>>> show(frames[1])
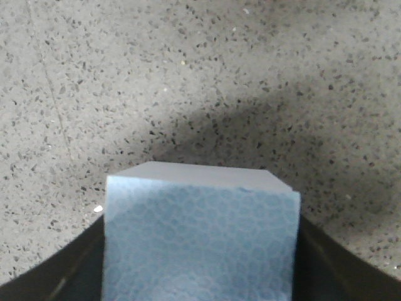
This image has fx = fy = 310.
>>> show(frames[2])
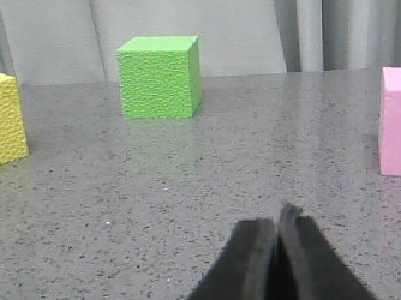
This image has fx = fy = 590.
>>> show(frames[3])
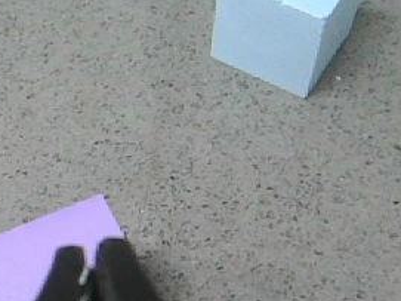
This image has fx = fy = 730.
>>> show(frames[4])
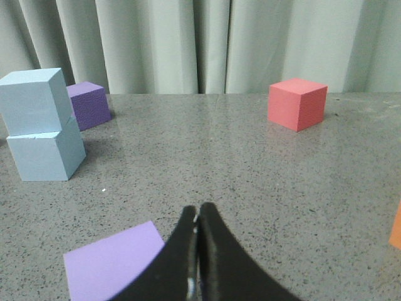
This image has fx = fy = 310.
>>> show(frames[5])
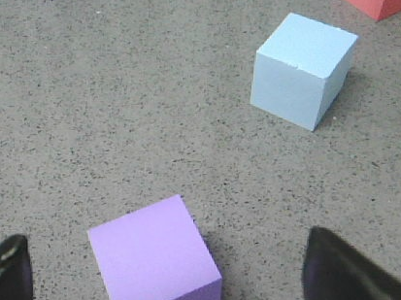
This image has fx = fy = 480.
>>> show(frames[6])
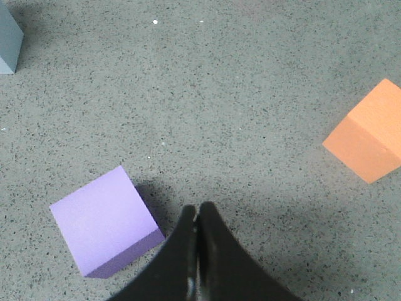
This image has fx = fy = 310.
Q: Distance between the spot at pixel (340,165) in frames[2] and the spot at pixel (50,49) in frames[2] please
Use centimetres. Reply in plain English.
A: It's about 36.1 centimeters.
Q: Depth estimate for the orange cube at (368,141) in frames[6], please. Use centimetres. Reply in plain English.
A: Approximately 27.2 centimeters.
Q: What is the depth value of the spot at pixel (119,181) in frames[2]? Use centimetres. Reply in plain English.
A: About 40.2 centimeters.
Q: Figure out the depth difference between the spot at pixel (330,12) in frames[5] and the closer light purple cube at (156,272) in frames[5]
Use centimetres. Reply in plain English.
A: Roughly 23.6 centimeters farther from the camera.
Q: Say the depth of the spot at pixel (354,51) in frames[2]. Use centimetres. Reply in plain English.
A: Estimated at 65.4 centimeters.
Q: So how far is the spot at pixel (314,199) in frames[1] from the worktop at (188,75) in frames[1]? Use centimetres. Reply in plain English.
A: I'd say 8.6 centimeters.
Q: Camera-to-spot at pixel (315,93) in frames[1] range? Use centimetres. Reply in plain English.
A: The depth is 15.0 centimeters.
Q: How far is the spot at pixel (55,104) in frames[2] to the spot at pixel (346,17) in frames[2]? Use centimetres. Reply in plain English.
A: It's about 32.6 centimeters.
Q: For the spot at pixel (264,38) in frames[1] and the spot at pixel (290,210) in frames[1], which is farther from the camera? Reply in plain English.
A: The spot at pixel (264,38) in frames[1] is further.
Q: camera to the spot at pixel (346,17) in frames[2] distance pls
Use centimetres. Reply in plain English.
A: 64.8 centimeters, roughly.
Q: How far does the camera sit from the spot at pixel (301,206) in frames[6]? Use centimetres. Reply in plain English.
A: Close to 29.9 centimeters.
